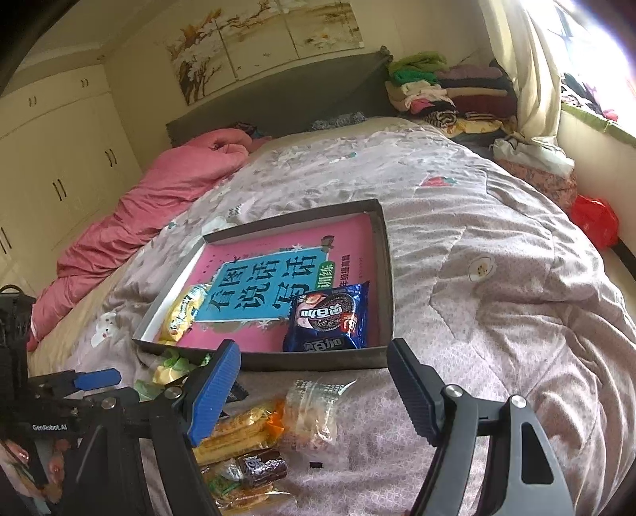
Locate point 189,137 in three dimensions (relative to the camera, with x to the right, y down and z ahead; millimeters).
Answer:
(-1224, -1376, 1867)

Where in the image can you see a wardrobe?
(59, 158)

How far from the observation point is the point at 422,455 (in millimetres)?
111

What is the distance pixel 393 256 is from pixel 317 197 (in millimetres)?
257

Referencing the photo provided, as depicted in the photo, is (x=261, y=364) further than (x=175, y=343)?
No

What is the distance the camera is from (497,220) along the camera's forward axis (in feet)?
0.77

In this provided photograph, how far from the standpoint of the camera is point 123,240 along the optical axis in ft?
1.96

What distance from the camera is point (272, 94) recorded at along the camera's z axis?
5.290ft

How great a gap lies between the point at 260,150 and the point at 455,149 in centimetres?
123.2

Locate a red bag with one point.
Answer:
(596,222)

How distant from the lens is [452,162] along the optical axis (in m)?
0.47

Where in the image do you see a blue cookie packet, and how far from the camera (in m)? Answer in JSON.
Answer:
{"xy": [330, 318], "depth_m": 0.192}

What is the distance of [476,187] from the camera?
0.34 m

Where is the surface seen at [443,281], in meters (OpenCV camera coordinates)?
(0.122, 0.003, 0.211)

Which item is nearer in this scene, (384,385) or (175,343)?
(384,385)

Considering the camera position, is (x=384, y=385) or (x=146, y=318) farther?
(x=146, y=318)

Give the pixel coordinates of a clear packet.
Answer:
(314, 412)

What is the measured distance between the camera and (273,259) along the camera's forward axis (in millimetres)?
322

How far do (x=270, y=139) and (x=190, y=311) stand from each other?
1.94m

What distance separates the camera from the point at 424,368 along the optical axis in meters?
0.08

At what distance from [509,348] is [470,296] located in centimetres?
6.7
